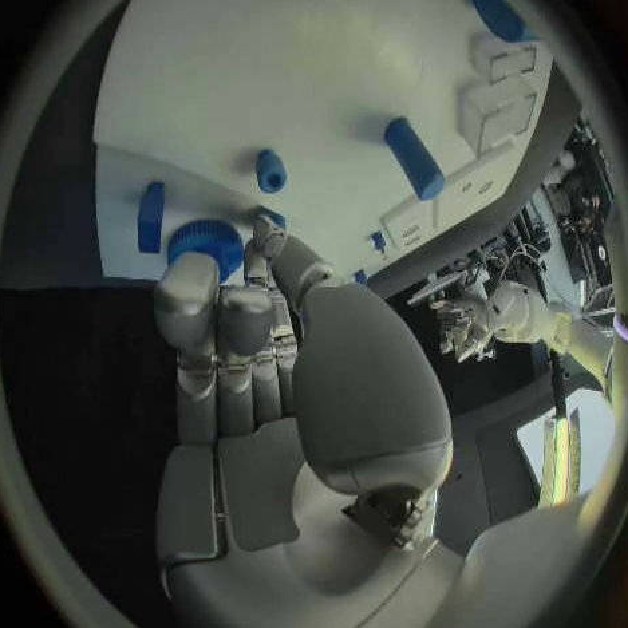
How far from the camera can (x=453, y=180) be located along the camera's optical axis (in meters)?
0.13

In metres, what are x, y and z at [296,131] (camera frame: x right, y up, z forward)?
(-0.007, 0.064, 0.063)

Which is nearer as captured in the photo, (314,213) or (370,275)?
(314,213)

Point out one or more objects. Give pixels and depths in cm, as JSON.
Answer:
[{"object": "peg", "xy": [271, 170], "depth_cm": 6.3}]

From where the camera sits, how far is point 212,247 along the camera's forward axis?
0.11 meters

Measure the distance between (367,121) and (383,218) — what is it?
113mm

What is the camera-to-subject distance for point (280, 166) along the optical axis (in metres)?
0.07

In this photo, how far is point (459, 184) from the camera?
0.435 feet

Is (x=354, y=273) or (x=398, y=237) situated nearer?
(x=398, y=237)

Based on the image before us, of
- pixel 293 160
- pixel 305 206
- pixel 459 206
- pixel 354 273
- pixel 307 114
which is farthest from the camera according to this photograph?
pixel 354 273

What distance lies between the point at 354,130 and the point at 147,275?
0.17 metres

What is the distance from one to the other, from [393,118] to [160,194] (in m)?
0.12

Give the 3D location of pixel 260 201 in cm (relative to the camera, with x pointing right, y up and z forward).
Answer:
(-3.1, 5.3, 9.5)

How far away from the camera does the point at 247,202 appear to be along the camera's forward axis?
101 mm

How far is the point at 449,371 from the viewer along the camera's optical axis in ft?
7.21

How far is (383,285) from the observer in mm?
463

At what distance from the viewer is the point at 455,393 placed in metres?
2.13

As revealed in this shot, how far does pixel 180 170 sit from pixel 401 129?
4.36 inches
